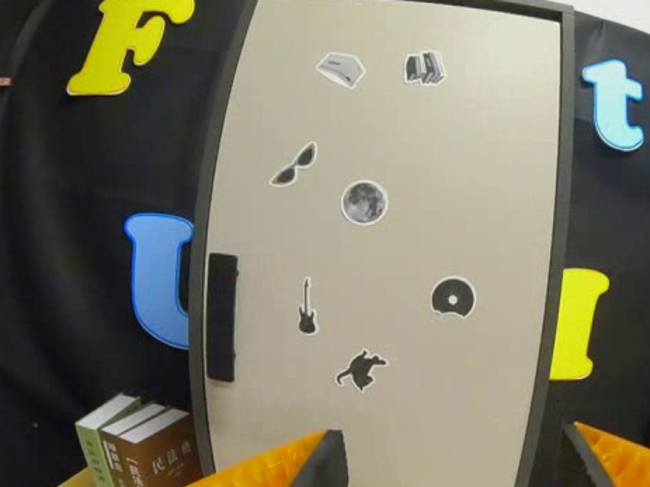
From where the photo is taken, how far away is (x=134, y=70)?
3.013 ft

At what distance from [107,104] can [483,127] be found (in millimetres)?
856

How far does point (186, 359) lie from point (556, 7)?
987 millimetres

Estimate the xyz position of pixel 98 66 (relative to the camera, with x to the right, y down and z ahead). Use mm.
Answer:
(-577, -457, 920)

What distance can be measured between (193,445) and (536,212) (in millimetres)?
681

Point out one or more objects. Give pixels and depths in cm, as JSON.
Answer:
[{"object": "dark handle", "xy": [222, 316], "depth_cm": 44.9}, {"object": "cabinet", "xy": [386, 277], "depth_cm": 44.7}]

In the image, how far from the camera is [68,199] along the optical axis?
904 mm

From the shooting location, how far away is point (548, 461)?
39.48 inches

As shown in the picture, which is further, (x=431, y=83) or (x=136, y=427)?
(x=136, y=427)

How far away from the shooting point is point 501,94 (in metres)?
0.424

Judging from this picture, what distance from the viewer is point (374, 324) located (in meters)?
0.450

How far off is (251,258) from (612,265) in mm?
945

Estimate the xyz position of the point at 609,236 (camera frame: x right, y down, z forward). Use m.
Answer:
(0.710, -0.017, 0.973)

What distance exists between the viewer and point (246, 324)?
47.7 cm

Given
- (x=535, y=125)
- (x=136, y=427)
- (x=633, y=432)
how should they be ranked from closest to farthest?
(x=535, y=125), (x=136, y=427), (x=633, y=432)

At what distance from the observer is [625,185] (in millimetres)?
963

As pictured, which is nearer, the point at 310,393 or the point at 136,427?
the point at 310,393

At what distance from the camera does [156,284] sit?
91.8 cm
